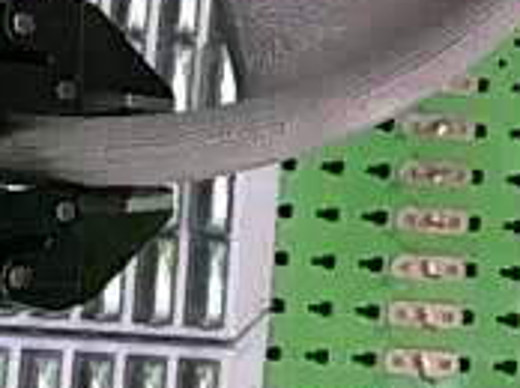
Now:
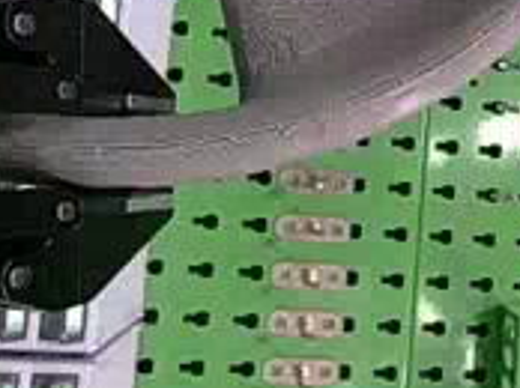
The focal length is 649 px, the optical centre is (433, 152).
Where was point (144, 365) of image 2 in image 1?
[274, 352]
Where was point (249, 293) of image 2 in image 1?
[369, 285]
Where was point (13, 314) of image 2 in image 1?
[159, 301]
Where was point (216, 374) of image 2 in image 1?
[339, 363]
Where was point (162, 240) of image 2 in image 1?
[288, 232]
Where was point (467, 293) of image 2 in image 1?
out of view
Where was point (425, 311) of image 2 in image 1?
out of view
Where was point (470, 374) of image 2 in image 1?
out of view
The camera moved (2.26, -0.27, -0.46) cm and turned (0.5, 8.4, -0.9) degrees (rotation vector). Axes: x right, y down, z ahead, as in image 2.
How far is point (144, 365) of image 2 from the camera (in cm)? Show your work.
Same point in image 1: (274, 352)
Lens distortion: small
With the camera's turn undone = (274, 352) rotated by (-0.5, -8.4, 0.9) degrees = (165, 365)
Shift in x = 165 - 144 = 21 px
Pixels from centre = 165 - 433 = -268 px
Depth = (focal length · move right - pixels from centre · move ahead) / shift = (649 · 2.26 - (-268) · (-0.46)) / 21 = (1466.74 - 123.28) / 21 = 1343.46 / 21 = 64.0 cm
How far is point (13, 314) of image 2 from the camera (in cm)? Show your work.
Same point in image 1: (159, 301)
Lens distortion: too large to triangulate
Estimated depth ≈ 49.0 cm
